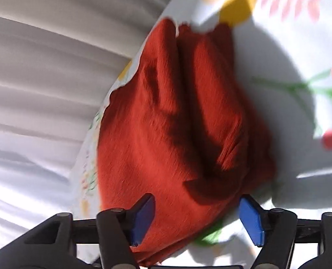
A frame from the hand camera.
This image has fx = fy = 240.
Of point (x=103, y=56) and point (x=268, y=142), which sits deeper in the scene?
Point (x=103, y=56) is the more distant one.
Figure out the depth difference between point (x=193, y=65) and the closer point (x=257, y=176)
Close to 2 inches.
I need to know if point (x=269, y=58) is closer than 10 inches to the camera.
Yes.
Tell me the distance from the viewpoint to point (x=196, y=144).
About 7 inches.
What depth does the camera see point (x=186, y=114) at?
About 7 inches from the camera.
